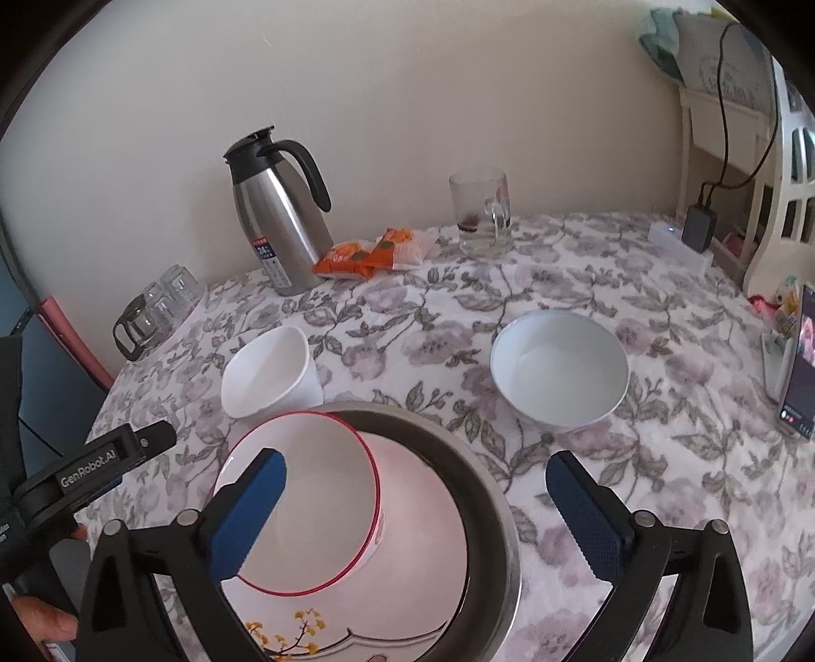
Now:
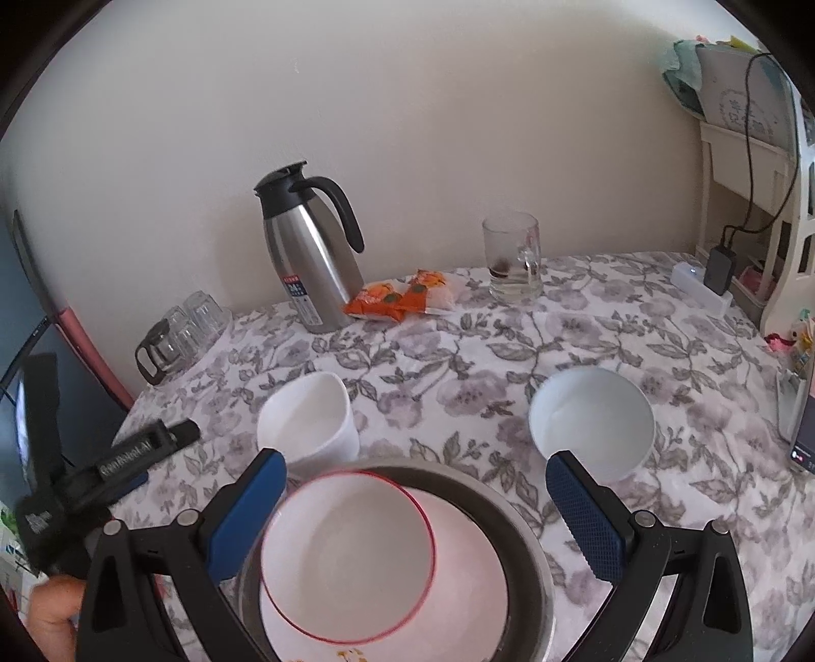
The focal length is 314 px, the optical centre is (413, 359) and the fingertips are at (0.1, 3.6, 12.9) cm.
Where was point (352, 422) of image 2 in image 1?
[313, 373]
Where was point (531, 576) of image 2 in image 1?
[496, 535]
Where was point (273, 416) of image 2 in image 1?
[238, 373]
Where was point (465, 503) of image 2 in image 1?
[425, 450]
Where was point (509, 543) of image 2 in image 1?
[471, 494]
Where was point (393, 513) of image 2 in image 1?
[342, 453]
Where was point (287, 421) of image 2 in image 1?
[251, 378]
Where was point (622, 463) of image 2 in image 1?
[595, 409]
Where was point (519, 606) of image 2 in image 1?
[481, 564]
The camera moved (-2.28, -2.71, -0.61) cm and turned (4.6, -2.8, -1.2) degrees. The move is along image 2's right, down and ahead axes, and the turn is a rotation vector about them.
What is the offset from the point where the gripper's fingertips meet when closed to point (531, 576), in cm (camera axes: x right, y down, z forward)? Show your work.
In image 1: (496, 535)
Lens distortion: too large to triangulate
Estimated depth ≈ 15.2 cm
Right of the camera ≈ 7.4 cm
Down from the camera ≈ 13.7 cm
From the fingertips = (right, down, depth) - fingertips = (7.4, 13.7, 15.2) - (0.1, 3.6, 12.9) = (7.3, 10.1, 2.3) cm
Would the fingertips close on that exact spot? no
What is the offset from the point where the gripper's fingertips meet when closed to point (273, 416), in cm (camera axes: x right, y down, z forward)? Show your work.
In image 1: (238, 373)
Lens distortion: too large to triangulate
Estimated depth ≈ 32.7 cm
Right of the camera ≈ -15.9 cm
Down from the camera ≈ 6.6 cm
From the fingertips = (right, down, depth) - fingertips = (-15.9, 6.6, 32.7) - (0.1, 3.6, 12.9) = (-16.0, 3.0, 19.8) cm
Would the fingertips close on that exact spot? no
